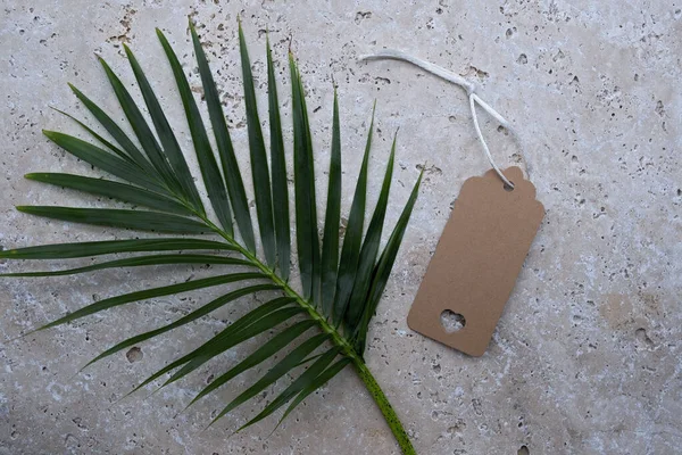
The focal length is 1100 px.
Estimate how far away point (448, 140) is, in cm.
55.1
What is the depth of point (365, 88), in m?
0.550
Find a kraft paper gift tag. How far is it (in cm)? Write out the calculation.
Pixel: (477, 261)
Edge pixels: (443, 342), (516, 167)
Span in the image = sqrt((516 - 443)^2 + (342 - 167)^2) = 190 px
Actual span ≈ 9.3 cm
Depth = focal length * actual span / span in the image = 1100 * 9.3 / 190 = 53.8 cm
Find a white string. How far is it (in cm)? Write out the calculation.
Pixel: (455, 81)
Edge pixels: (384, 49), (513, 183)
Span in the image = sqrt((513 - 384)^2 + (183 - 49)^2) = 186 px
Actual span ≈ 9.2 cm
Depth = focal length * actual span / span in the image = 1100 * 9.2 / 186 = 54.4 cm
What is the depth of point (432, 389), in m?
0.547
